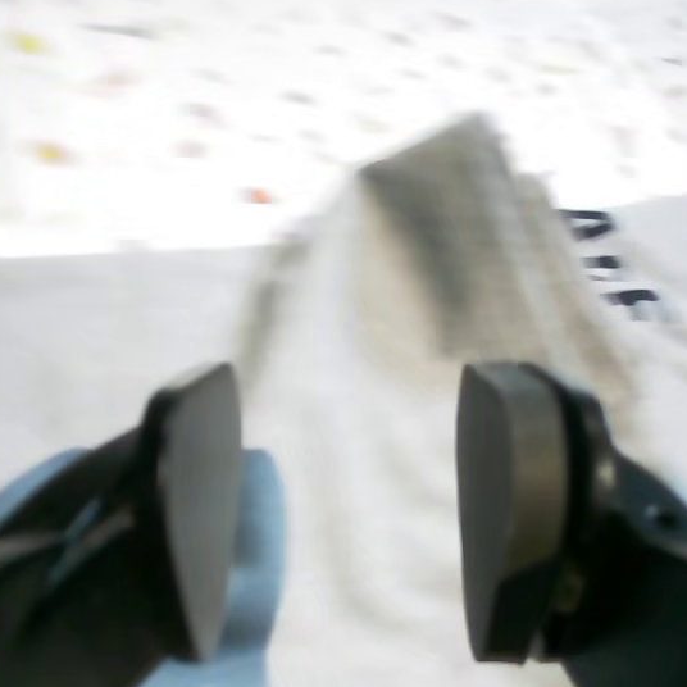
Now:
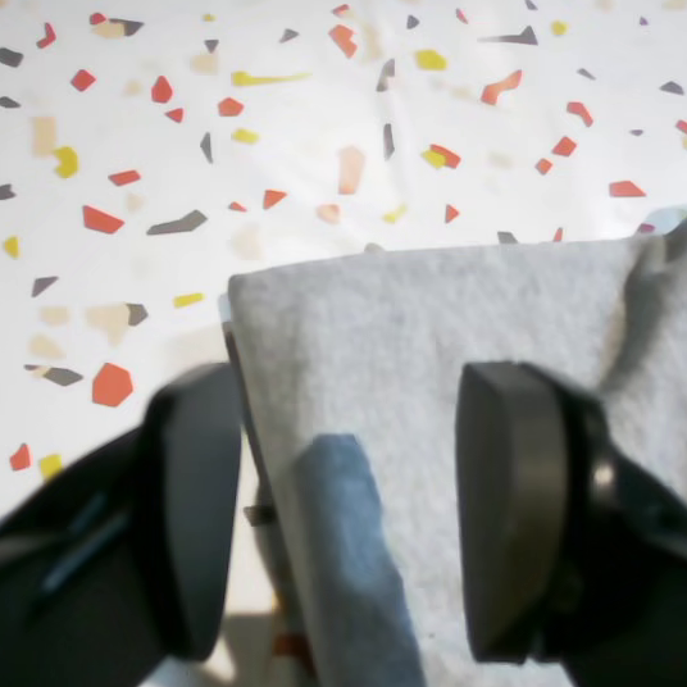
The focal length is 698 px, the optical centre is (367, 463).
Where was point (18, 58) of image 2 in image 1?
out of view
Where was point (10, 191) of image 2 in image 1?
out of view
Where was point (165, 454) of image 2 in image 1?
on the gripper
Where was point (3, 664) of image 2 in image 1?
on the gripper
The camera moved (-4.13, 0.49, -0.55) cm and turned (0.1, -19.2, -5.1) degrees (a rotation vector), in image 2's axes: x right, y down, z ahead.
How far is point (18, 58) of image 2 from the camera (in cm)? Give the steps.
In image 1: out of view, so can't triangulate
Estimated depth: about 24.0 cm
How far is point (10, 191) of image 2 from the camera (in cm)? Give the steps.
In image 1: out of view, so can't triangulate
Estimated depth: about 22.4 cm
